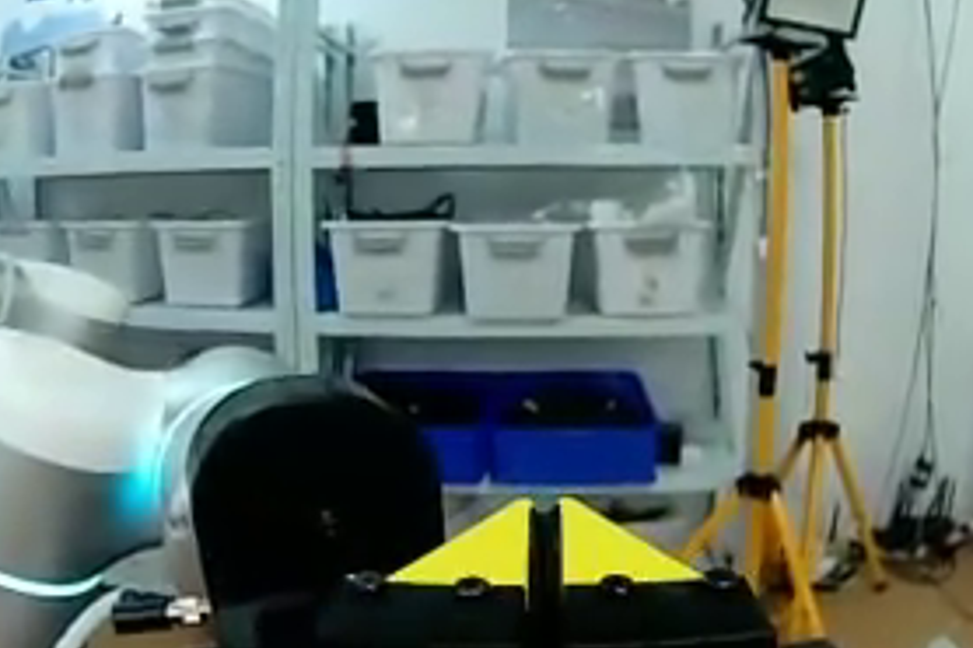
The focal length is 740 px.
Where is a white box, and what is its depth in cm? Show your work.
Location: (516, 264)
Edges: (463, 273), (568, 273)
Size in the image = 568 − 463 = 105 px
True size ≈ 24.5 cm
Distance = focal length × true size / size in the image = 740 × 24.5 / 105 = 172.7 cm
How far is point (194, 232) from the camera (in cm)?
178.7
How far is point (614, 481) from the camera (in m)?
1.770
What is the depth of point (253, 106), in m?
1.953
